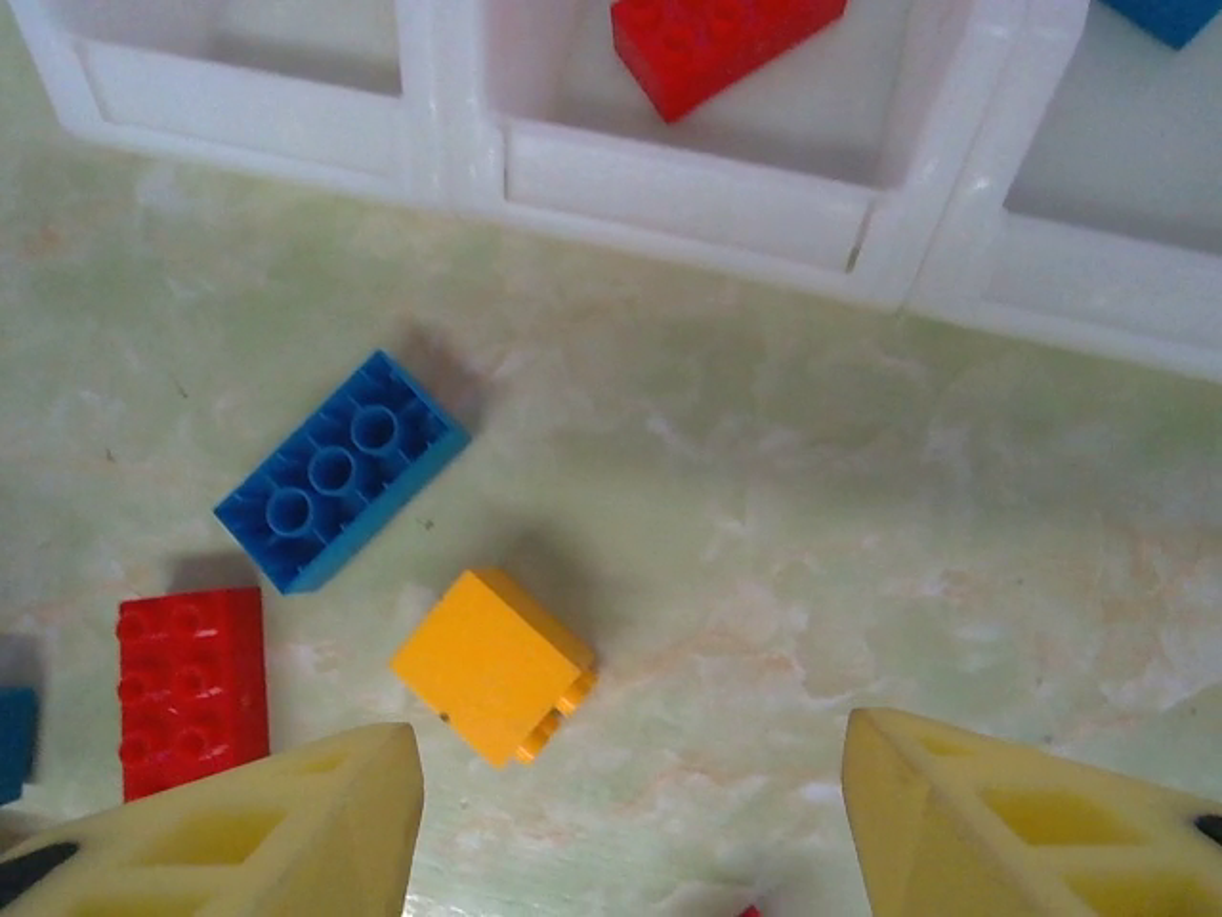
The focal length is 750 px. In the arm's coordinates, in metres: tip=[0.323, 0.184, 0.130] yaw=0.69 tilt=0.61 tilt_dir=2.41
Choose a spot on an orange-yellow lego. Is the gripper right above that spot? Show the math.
Orange-yellow lego: at (489, 660)
Spot straight below the gripper: (673, 657)
Error right in the picture ≈ -0.043 m
Error up in the picture ≈ 0.003 m
Picture right, in the arm's axes = (cos(yaw), sin(yaw)) = (cos(0.69), sin(0.69)) = (0.771, 0.637)
Picture up, in the arm's axes = (-sin(yaw), cos(yaw)) = (-0.637, 0.771)
Move = error right * picture right + error up * picture up = -0.043 * (0.771, 0.637) + 0.003 * (-0.637, 0.771) = (-0.035, -0.025) m
New position = tip + move = (0.323, 0.184) + (-0.035, -0.025) = (0.288, 0.159) m
Distance to move = sqrt((-0.035)^2 + (-0.025)^2) = 0.043 m
Lined up (within 0.02 m)? 0.043 >= 0.02, so no
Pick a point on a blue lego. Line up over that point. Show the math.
Blue lego: at (20, 702)
Spot straight below the gripper: (673, 657)
Error right in the picture ≈ -0.192 m
Error up in the picture ≈ -0.010 m
Picture right, in the arm's axes = (cos(yaw), sin(yaw)) = (cos(0.69), sin(0.69)) = (0.771, 0.637)
Picture up, in the arm's axes = (-sin(yaw), cos(yaw)) = (-0.637, 0.771)
Move = error right * picture right + error up * picture up = -0.192 * (0.771, 0.637) + (-0.010) * (-0.637, 0.771) = (-0.142, -0.130) m
New position = tip + move = (0.323, 0.184) + (-0.142, -0.130) = (0.181, 0.054) m
Distance to move = sqrt((-0.142)^2 + (-0.130)^2) = 0.193 m
Lined up before the move (within 0.02 m)? 0.193 >= 0.02, so no
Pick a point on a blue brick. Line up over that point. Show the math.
Blue brick: at (379, 438)
Spot straight below the gripper: (673, 657)
Error right in the picture ≈ -0.079 m
Error up in the picture ≈ 0.063 m
Picture right, in the arm's axes = (cos(yaw), sin(yaw)) = (cos(0.69), sin(0.69)) = (0.771, 0.637)
Picture up, in the arm's axes = (-sin(yaw), cos(yaw)) = (-0.637, 0.771)
Move = error right * picture right + error up * picture up = -0.079 * (0.771, 0.637) + 0.063 * (-0.637, 0.771) = (-0.101, -0.002) m
New position = tip + move = (0.323, 0.184) + (-0.101, -0.002) = (0.222, 0.182) m
Distance to move = sqrt((-0.101)^2 + (-0.002)^2) = 0.101 m
Lined up before the move (within 0.02 m)? 0.101 >= 0.02, so no
